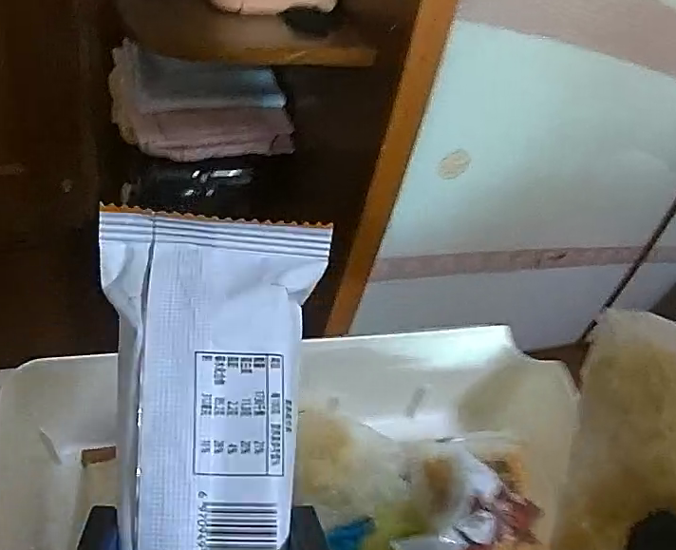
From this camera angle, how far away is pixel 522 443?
359 millimetres

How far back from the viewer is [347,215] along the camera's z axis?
87.2cm

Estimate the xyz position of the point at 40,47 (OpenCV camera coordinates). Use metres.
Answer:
(-0.563, -0.490, 1.014)

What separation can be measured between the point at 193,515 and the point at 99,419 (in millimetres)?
229

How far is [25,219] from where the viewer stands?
1274 mm

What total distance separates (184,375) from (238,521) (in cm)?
3.0

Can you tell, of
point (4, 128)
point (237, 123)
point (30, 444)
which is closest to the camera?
point (30, 444)

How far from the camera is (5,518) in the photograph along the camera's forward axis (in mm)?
205

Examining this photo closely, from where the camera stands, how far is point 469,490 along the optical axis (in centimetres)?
26.3

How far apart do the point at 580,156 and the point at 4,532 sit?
0.979m

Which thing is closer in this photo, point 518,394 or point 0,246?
point 518,394

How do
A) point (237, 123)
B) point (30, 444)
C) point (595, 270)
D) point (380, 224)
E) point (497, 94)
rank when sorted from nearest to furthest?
point (30, 444)
point (497, 94)
point (380, 224)
point (237, 123)
point (595, 270)

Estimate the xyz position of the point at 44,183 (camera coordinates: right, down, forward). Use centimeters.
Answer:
(-67.1, -23.5, 123.9)

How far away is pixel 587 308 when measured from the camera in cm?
136.5

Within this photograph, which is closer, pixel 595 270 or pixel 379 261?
pixel 379 261

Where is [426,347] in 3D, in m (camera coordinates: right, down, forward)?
(0.052, 0.040, 0.338)

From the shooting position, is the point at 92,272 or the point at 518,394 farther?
the point at 92,272

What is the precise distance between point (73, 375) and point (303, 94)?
30.20 inches

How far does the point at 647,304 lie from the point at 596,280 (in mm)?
329

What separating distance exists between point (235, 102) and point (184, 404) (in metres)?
0.955

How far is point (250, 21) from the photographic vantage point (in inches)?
28.51

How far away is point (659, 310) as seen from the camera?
5.051 ft

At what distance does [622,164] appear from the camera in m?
0.989
